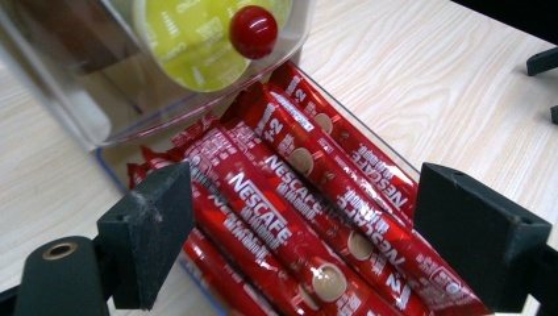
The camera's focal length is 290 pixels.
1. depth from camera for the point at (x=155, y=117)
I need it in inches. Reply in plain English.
The distance between the lens and the point at (x=155, y=117) is 4.7 inches.
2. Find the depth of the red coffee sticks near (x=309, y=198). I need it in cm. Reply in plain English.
The estimated depth of the red coffee sticks near (x=309, y=198) from the camera is 14.3 centimetres.
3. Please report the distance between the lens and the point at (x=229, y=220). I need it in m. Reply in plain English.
In this image, the depth of the point at (x=229, y=220) is roughly 0.130 metres.
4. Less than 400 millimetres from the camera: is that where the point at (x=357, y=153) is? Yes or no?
Yes
